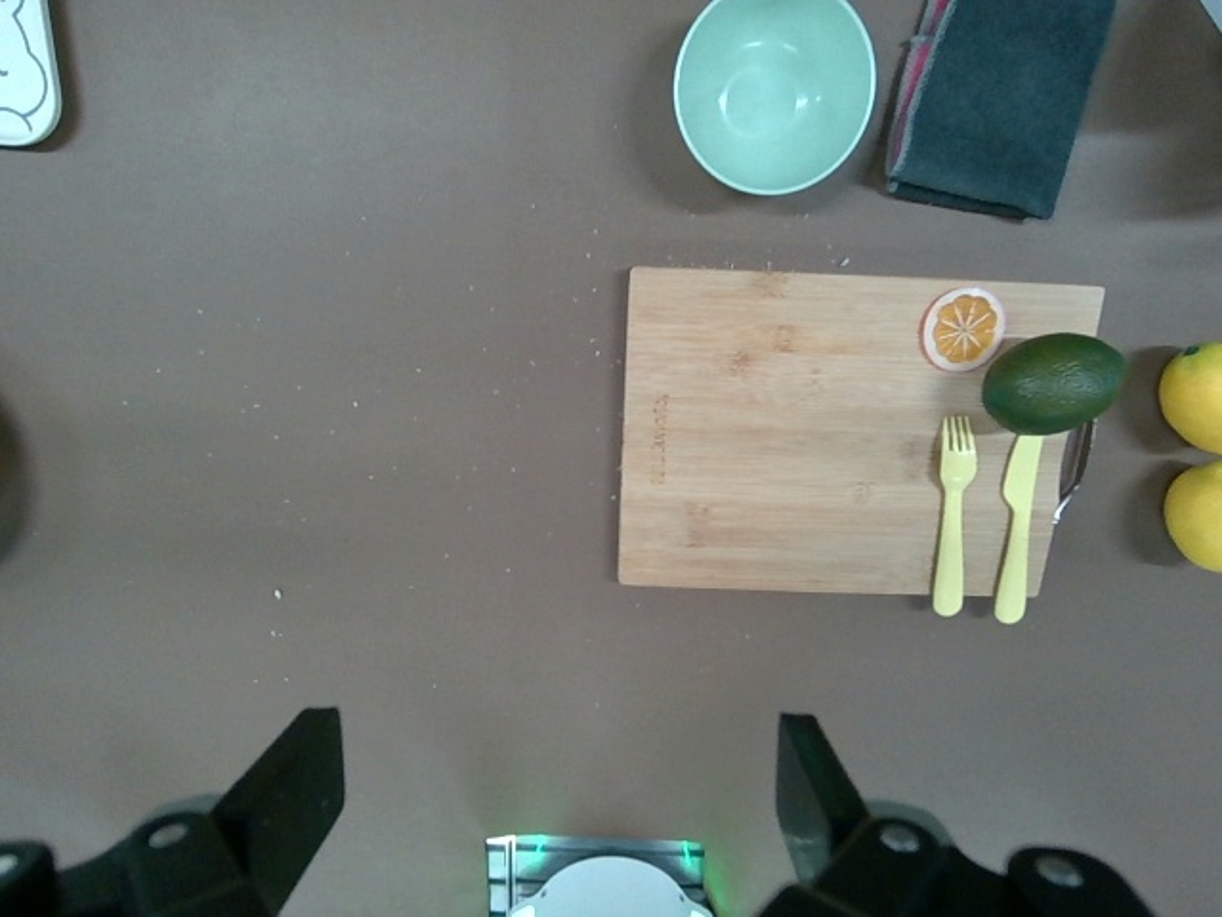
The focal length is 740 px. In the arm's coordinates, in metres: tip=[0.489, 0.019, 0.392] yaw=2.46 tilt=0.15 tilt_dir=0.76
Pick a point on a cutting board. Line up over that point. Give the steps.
Cutting board: pixel (787, 402)
Spot straight below the gripper: (605, 403)
Offset right in the image ≈ 0.130 m
Offset up in the image ≈ 0.003 m
Image right, in the arm's axes = (cos(yaw), sin(yaw)) = (cos(2.46), sin(2.46)) = (-0.777, 0.630)
Image up, in the arm's axes = (-sin(yaw), cos(yaw)) = (-0.630, -0.777)
Move = offset right × image right + offset up × image up = 0.130 × (-0.777, 0.630) + 0.003 × (-0.630, -0.777) = (-0.103, 0.080) m
New position = tip + move = (0.489, 0.019) + (-0.103, 0.080) = (0.386, 0.099) m
Distance to move = √((-0.103)² + 0.080²) = 0.130 m
Lined up already (within 0.02 m)? 0.130 ≥ 0.02, so no
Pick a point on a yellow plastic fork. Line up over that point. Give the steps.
Yellow plastic fork: pixel (957, 469)
Spot straight below the gripper: (605, 403)
Offset right in the image ≈ 0.252 m
Offset up in the image ≈ -0.045 m
Image right, in the arm's axes = (cos(yaw), sin(yaw)) = (cos(2.46), sin(2.46)) = (-0.777, 0.630)
Image up, in the arm's axes = (-sin(yaw), cos(yaw)) = (-0.630, -0.777)
Move = offset right × image right + offset up × image up = 0.252 × (-0.777, 0.630) + (-0.045) × (-0.630, -0.777) = (-0.167, 0.194) m
New position = tip + move = (0.489, 0.019) + (-0.167, 0.194) = (0.322, 0.213) m
Distance to move = √((-0.167)² + 0.194²) = 0.256 m
Lined up already (within 0.02 m)? 0.256 ≥ 0.02, so no
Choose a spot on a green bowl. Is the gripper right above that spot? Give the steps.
Green bowl: pixel (774, 75)
Spot straight below the gripper: (605, 403)
Offset right in the image ≈ 0.113 m
Offset up in the image ≈ 0.215 m
Image right, in the arm's axes = (cos(yaw), sin(yaw)) = (cos(2.46), sin(2.46)) = (-0.777, 0.630)
Image up, in the arm's axes = (-sin(yaw), cos(yaw)) = (-0.630, -0.777)
Move = offset right × image right + offset up × image up = 0.113 × (-0.777, 0.630) + 0.215 × (-0.630, -0.777) = (-0.223, -0.096) m
New position = tip + move = (0.489, 0.019) + (-0.223, -0.096) = (0.266, -0.077) m
Distance to move = √((-0.223)² + (-0.096)²) = 0.243 m
Lined up (within 0.02 m)? 0.243 ≥ 0.02, so no
